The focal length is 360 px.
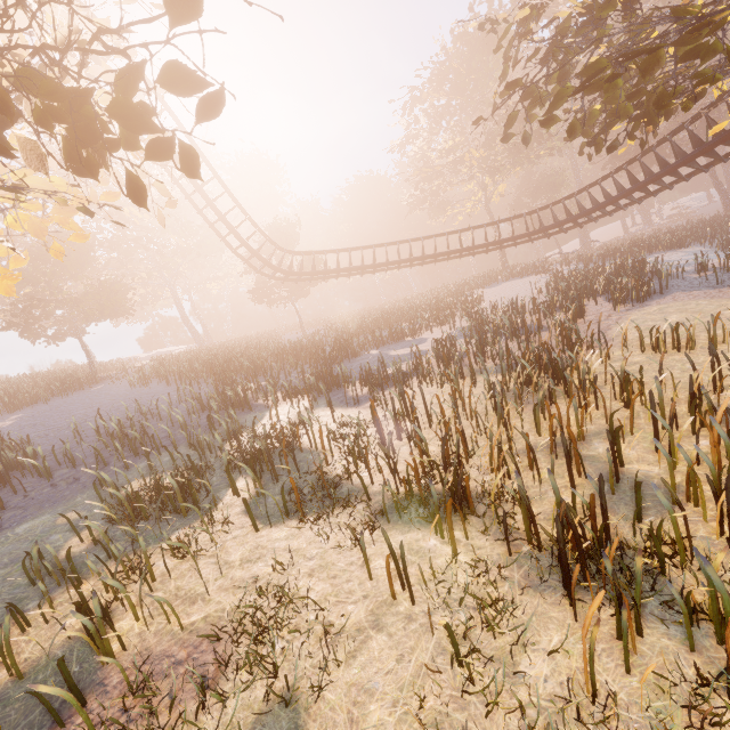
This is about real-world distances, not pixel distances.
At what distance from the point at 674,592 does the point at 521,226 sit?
57.5 m

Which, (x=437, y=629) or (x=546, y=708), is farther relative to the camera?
(x=437, y=629)

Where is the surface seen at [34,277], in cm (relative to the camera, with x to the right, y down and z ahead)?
(-2515, -665, 2780)

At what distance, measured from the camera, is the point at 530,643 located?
3836 mm

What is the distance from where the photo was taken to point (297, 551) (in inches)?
254

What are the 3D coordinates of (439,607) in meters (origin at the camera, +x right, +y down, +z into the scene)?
(0.98, 3.17, 4.78)

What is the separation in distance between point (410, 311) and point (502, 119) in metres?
22.0

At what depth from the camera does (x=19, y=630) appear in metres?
5.95

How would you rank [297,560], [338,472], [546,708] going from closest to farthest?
[546,708] < [297,560] < [338,472]

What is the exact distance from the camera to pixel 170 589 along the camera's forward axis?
620 centimetres

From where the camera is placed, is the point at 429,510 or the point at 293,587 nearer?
the point at 293,587

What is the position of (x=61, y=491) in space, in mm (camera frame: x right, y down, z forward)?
(-8751, 3628, 10508)

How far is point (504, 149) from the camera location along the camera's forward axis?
1441 inches

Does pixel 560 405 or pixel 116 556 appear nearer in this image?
pixel 116 556

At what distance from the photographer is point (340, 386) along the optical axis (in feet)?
49.2

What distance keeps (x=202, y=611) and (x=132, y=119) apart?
254 inches

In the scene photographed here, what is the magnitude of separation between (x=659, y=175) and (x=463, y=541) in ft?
64.9

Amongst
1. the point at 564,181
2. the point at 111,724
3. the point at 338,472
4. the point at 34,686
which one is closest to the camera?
the point at 34,686

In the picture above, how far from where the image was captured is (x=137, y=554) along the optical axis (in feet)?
22.1

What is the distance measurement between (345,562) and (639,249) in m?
36.7

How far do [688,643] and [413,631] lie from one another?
284 centimetres

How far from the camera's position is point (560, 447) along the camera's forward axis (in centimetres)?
749

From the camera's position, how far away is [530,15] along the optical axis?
12344 millimetres
